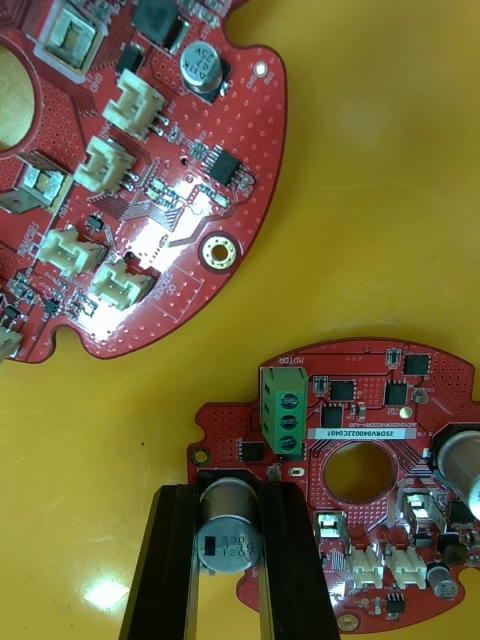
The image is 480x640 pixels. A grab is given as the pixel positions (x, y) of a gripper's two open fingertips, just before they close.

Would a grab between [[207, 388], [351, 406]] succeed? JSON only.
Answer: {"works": true}

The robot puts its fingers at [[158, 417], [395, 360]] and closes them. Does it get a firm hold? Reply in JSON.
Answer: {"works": true}

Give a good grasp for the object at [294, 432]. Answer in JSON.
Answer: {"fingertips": [[217, 407], [340, 405]]}

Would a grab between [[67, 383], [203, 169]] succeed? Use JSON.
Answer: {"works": true}

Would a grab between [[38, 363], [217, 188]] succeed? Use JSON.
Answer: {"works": true}

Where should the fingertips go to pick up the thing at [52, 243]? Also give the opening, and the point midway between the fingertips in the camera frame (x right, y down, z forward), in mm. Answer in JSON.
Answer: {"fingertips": [[44, 355], [202, 188]], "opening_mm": 46, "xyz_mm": [-21, -6, 74]}

